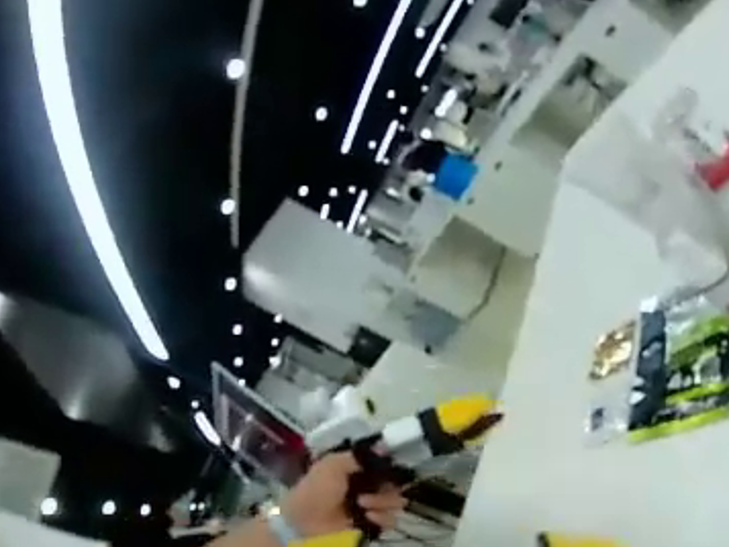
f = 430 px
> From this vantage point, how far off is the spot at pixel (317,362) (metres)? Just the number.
5.18
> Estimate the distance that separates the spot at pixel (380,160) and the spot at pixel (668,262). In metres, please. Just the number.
5.37
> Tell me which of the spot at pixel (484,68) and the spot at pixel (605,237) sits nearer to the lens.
spot at pixel (605,237)
